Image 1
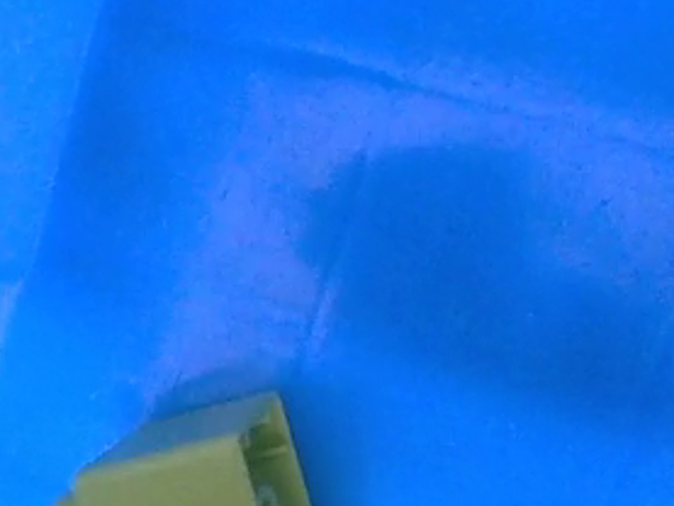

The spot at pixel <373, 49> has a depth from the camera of 4.9 in.
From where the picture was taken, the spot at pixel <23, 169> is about 4.7 in away.
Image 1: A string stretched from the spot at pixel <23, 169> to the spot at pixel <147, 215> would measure 0.7 in.
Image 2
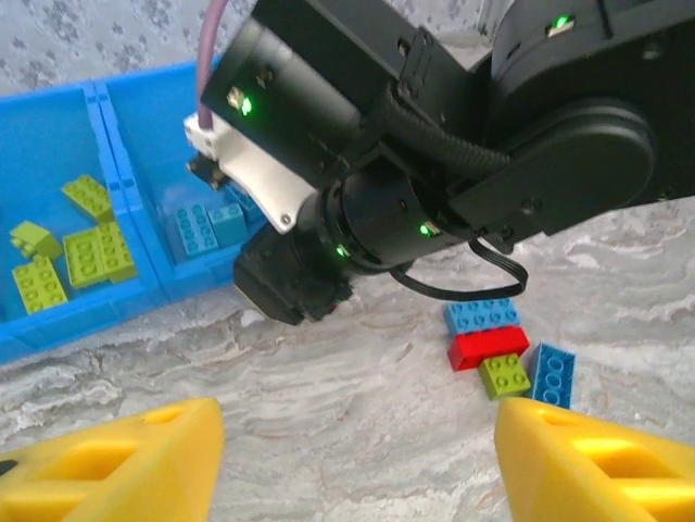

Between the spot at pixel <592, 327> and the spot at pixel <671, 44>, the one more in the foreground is the spot at pixel <671, 44>.
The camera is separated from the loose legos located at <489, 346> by 14.4 in.
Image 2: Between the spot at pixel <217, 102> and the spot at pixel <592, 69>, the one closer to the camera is the spot at pixel <592, 69>.
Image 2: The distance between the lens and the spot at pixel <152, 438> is 2.8 in.
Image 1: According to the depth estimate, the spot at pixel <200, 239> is 5.1 in from the camera.
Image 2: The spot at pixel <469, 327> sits 15.3 in from the camera.
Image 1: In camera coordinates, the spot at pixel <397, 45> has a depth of 4.9 in.
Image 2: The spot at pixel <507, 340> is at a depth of 14.6 in.
